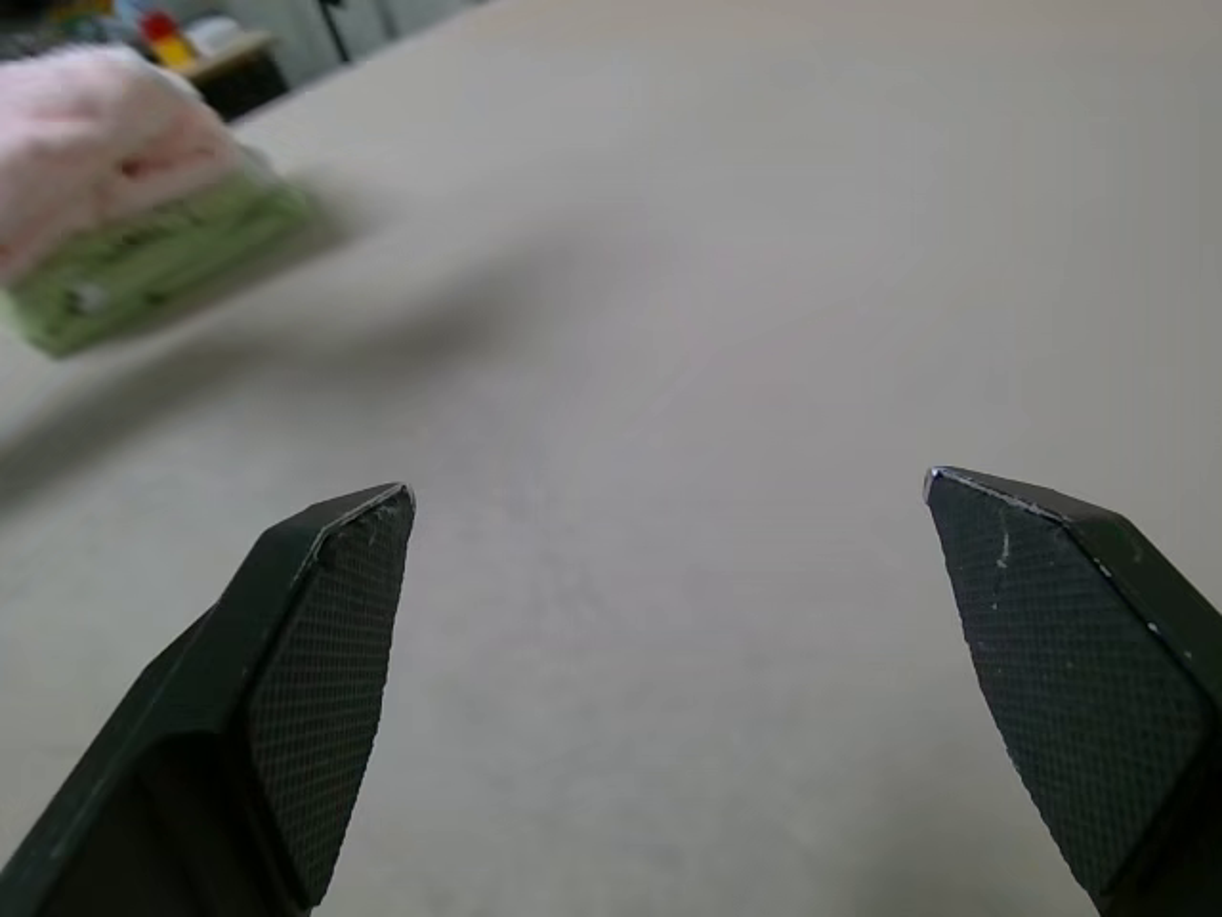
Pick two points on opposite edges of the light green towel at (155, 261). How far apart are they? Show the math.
Actual size ≈ 4.6 cm
Opposite edges: (133, 218), (175, 299)
Size in the image = √((175 − 133)² + (299 − 218)²) = 91 px
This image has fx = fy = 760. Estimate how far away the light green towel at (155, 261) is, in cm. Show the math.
Distance from the camera = focal length × actual size ÷ size in the image = 760 × 4.6 ÷ 91 = 38.4 cm
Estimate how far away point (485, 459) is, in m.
0.23
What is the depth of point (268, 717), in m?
0.06
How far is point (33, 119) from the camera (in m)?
0.35
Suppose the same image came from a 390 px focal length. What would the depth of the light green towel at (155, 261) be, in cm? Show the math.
Distance from the camera = focal length × actual size ÷ size in the image = 390 × 4.6 ÷ 91 = 19.7 cm
